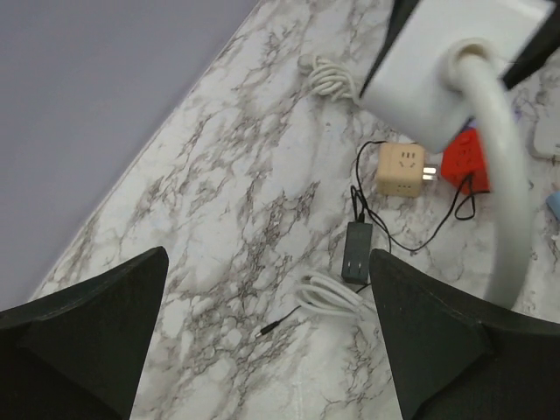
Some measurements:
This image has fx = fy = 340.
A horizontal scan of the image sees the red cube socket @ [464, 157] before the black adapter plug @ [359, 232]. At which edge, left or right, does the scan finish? left
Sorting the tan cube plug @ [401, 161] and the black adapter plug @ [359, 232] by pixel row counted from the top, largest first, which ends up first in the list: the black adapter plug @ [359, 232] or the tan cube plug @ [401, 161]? the black adapter plug
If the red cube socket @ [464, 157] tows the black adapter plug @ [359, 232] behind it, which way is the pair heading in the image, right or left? right
